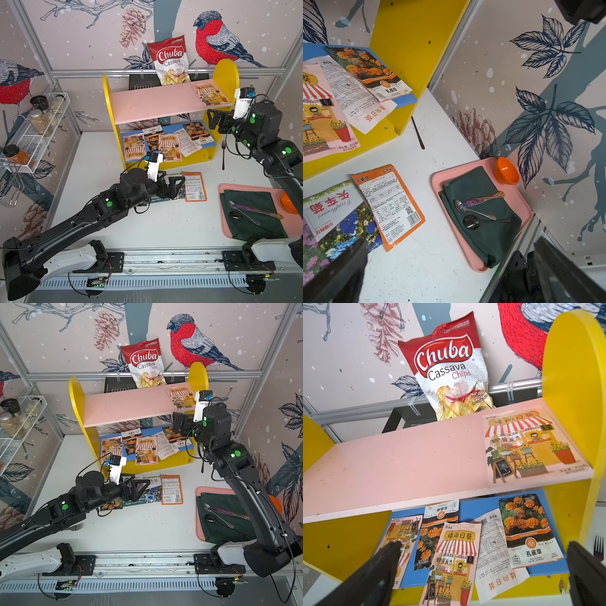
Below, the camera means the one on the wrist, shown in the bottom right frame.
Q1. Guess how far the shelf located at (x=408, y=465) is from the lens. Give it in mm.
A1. 286 mm

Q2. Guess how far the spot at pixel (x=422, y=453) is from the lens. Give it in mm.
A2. 300 mm

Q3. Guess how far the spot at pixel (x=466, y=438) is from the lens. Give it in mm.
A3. 292 mm

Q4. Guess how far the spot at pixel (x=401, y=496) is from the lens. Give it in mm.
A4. 237 mm

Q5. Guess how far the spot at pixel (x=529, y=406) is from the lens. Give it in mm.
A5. 306 mm

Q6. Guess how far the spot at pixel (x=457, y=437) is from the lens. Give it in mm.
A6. 302 mm

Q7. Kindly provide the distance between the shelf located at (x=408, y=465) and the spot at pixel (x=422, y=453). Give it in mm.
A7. 30 mm

